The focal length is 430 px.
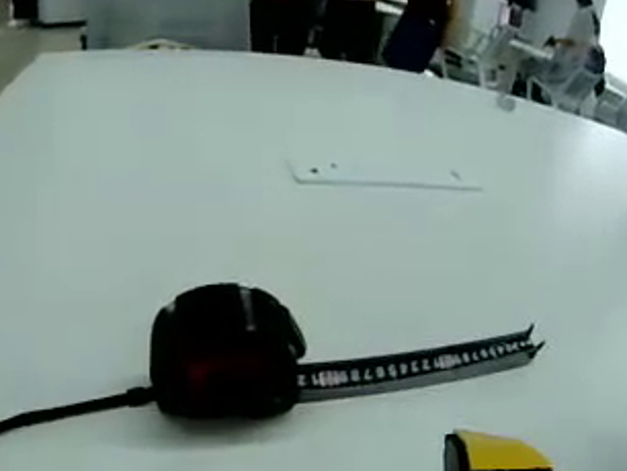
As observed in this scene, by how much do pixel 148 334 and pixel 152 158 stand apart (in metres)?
0.264

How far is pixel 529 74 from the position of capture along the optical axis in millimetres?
3699

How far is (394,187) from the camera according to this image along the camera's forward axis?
0.545m

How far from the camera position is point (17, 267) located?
30.0 centimetres

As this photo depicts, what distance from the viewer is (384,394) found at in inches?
11.52

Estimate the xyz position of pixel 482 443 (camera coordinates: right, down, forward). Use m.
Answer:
(0.045, 0.052, 0.096)

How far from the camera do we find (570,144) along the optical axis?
0.984 m

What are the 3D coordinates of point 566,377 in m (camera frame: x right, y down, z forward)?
(0.239, 0.128, 0.338)

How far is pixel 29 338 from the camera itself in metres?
0.253

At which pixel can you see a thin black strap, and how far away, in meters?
[46,414], 0.214 meters

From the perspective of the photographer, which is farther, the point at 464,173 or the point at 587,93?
the point at 587,93

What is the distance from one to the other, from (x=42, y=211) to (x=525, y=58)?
14.747 ft

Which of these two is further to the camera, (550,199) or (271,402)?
(550,199)

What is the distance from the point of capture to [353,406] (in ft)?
0.915

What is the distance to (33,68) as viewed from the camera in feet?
2.259

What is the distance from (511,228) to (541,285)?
108 millimetres

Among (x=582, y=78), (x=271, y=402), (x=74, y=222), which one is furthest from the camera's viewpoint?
(x=582, y=78)

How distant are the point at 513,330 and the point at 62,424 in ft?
1.232
